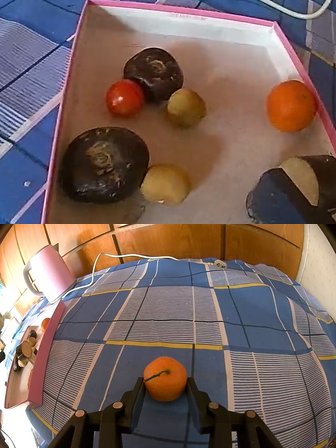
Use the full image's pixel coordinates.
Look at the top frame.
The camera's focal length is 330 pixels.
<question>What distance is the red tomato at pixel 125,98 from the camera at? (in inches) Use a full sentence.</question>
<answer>The range from the camera to the red tomato at pixel 125,98 is 8.6in.</answer>
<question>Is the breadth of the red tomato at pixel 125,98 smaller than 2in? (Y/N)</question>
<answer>Y</answer>
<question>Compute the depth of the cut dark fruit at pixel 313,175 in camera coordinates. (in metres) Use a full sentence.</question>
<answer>The cut dark fruit at pixel 313,175 sits 0.135m from the camera.</answer>
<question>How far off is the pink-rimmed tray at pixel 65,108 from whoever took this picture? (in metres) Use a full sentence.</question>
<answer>In this image, the depth of the pink-rimmed tray at pixel 65,108 is roughly 0.204m.</answer>
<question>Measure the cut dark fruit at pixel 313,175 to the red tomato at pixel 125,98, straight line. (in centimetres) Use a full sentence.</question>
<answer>A straight line from the cut dark fruit at pixel 313,175 to the red tomato at pixel 125,98 would be 12.8cm long.</answer>
